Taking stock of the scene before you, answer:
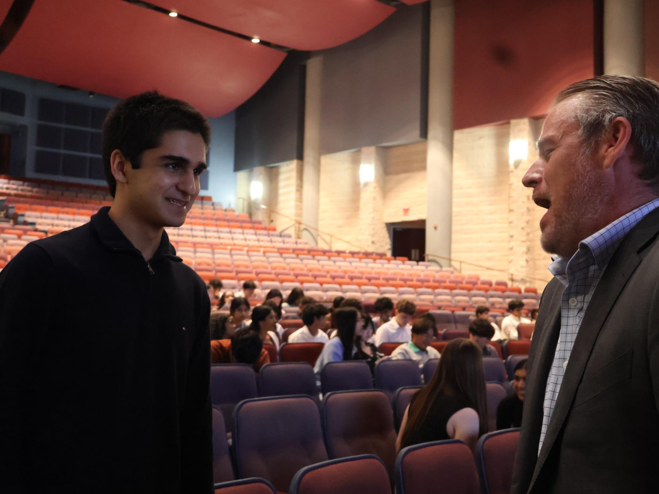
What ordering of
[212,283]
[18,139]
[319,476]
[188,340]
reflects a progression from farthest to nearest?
[18,139]
[212,283]
[319,476]
[188,340]

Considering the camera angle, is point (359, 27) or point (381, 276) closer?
point (381, 276)

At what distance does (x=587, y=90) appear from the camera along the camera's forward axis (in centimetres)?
116

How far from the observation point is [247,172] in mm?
22276

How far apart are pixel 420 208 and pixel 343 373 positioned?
12.9m

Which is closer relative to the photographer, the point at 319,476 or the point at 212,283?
the point at 319,476

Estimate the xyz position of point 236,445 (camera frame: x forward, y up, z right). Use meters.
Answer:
(2.94, -0.96, -0.45)

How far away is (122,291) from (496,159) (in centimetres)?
1490

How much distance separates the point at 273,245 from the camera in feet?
51.9

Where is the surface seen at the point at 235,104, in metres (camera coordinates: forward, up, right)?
(19.09, 4.43, -2.92)

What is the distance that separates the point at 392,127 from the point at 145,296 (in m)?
15.9

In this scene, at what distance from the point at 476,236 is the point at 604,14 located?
5.79 metres

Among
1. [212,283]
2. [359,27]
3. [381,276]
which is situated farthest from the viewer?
[359,27]

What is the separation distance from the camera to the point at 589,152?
1.11 meters

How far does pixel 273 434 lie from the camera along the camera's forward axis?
3074mm

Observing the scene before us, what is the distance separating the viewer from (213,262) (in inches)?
463

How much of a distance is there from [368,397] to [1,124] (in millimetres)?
19304

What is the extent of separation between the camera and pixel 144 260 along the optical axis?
4.87ft

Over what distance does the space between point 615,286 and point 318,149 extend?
60.5 ft

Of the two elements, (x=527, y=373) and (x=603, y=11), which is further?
(x=603, y=11)

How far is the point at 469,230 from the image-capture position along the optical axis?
51.8ft

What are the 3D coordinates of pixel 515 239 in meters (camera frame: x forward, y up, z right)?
(14.33, 0.18, 4.40)

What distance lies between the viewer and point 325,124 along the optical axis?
18867mm
